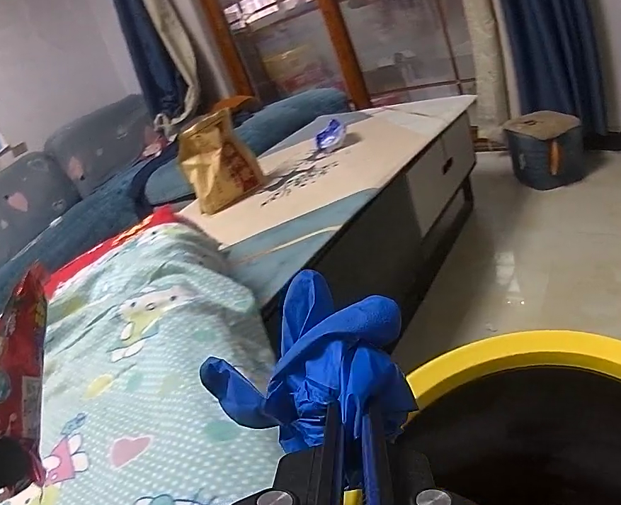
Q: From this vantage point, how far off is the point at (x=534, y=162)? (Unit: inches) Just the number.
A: 58.8
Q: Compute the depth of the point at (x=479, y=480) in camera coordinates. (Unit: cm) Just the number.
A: 33.3
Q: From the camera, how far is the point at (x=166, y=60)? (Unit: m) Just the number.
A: 2.527
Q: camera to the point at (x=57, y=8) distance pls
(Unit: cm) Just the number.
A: 267.9
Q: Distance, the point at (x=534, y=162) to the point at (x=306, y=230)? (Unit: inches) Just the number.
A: 44.0
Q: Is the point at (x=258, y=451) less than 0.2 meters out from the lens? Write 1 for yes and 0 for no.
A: 0
